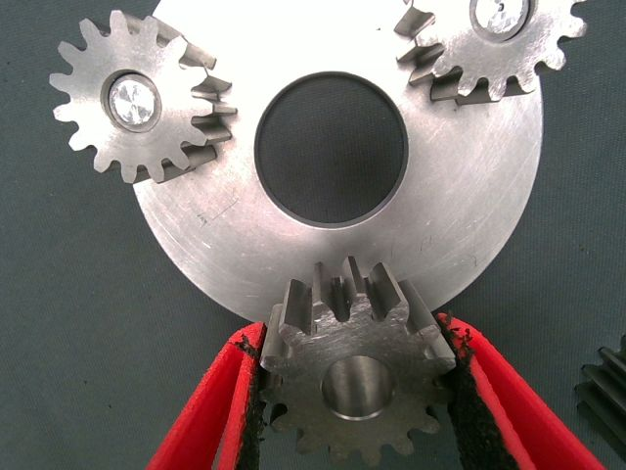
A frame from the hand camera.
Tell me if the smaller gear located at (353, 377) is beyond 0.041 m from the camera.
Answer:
yes
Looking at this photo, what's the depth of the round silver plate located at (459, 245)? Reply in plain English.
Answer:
That's 0.13 m.
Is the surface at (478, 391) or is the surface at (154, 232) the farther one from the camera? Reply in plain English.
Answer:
The surface at (154, 232), by depth.
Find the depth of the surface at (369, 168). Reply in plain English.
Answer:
I'd estimate 0.13 m.
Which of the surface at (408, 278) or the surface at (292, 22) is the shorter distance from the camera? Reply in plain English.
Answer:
The surface at (292, 22) is nearer the lens.
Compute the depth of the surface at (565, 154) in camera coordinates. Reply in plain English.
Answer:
It's 0.13 m away.
